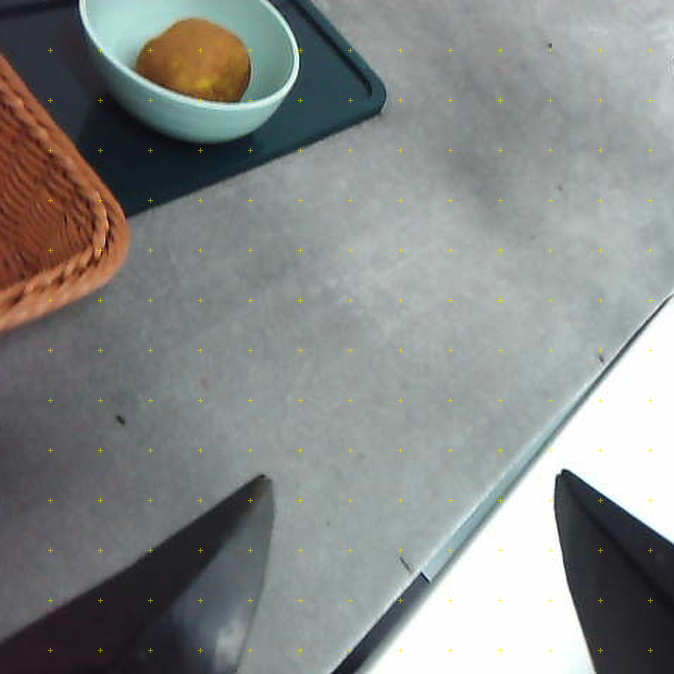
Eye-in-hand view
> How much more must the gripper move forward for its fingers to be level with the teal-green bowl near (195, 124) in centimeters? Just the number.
27.3
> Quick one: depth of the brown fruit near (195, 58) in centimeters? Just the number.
37.2
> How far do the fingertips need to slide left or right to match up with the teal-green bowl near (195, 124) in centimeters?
left 12.4
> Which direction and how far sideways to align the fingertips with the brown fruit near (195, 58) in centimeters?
left 12.9
